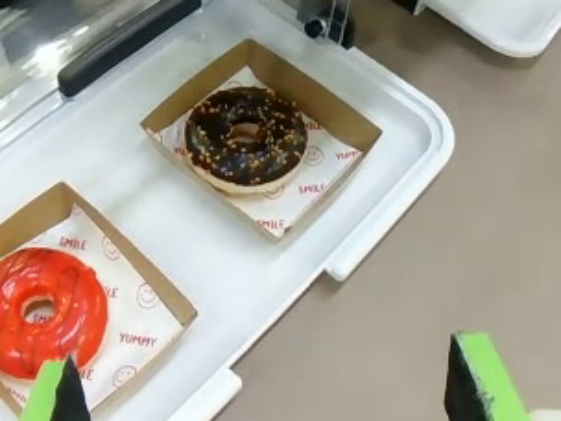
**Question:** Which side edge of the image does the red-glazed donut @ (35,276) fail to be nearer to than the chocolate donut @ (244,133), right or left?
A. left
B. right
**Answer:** B

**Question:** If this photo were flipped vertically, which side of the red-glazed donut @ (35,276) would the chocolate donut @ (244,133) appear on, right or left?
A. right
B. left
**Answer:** A

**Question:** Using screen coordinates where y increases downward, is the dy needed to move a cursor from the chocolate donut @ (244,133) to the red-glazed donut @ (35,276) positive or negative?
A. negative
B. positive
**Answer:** B

